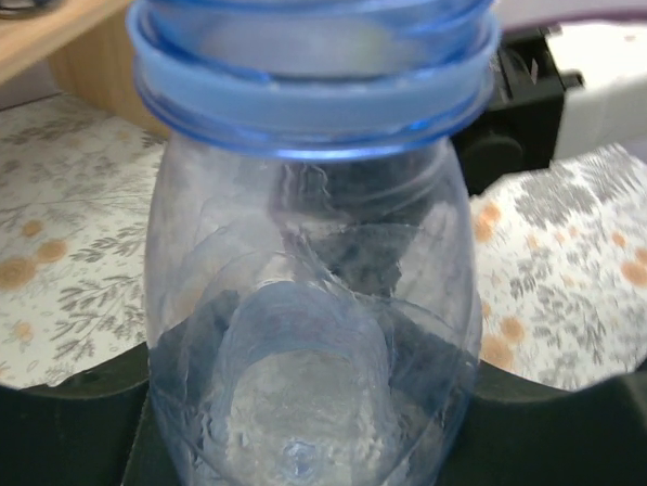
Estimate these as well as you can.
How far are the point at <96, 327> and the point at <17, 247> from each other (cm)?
Roughly 13.0 centimetres
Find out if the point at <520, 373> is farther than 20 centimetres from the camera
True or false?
True
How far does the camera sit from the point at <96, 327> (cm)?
Roughly 39.8 centimetres
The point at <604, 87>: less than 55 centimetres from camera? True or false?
True
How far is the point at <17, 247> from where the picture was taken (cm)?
Roughly 42.8 centimetres
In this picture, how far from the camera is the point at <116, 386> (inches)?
Roughly 2.7 inches
